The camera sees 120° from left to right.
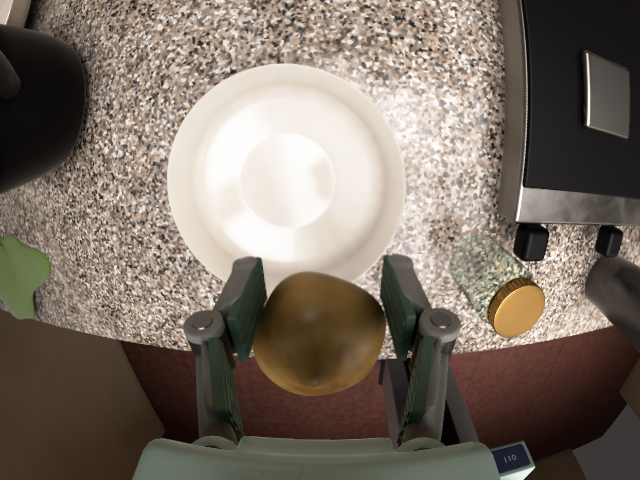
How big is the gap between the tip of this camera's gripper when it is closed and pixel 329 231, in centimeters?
19.7

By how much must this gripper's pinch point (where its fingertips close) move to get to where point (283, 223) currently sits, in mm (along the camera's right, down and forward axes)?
(-41, -42, 199)

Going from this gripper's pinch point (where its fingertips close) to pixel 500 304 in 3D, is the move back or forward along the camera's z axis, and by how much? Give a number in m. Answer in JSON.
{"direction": "forward", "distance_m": 0.097}

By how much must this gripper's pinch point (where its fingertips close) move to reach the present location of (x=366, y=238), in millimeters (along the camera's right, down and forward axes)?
(47, -25, 177)

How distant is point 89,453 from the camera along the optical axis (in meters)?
1.101

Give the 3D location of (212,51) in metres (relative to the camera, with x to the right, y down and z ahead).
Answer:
(-0.116, -0.204, 0.273)

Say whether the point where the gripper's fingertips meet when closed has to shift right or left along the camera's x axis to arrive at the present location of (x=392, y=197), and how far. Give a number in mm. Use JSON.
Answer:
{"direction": "right", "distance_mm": 68}

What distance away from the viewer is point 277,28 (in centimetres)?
26.3

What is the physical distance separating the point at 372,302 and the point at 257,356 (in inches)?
2.31

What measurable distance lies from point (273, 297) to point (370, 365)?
0.185ft

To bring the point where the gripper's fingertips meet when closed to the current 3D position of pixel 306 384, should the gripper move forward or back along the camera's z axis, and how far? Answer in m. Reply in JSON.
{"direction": "back", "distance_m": 0.019}

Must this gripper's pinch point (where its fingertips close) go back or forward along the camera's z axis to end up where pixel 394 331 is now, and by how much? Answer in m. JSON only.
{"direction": "back", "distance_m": 0.020}

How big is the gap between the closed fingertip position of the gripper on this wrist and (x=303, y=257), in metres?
0.203

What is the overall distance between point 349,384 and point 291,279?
0.193 ft

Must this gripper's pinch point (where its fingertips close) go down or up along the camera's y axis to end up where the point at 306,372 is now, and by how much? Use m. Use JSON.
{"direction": "down", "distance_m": 0.030}

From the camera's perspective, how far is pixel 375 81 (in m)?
0.280

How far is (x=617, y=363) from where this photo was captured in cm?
159.8

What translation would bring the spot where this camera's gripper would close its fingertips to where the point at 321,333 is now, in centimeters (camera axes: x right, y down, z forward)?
(-0.1, 1.5, -1.4)

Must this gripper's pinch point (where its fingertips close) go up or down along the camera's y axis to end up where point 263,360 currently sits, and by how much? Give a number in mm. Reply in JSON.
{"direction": "down", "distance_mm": 31}

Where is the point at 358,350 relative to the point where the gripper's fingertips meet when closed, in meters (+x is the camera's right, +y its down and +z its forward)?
(0.016, 0.025, -0.008)
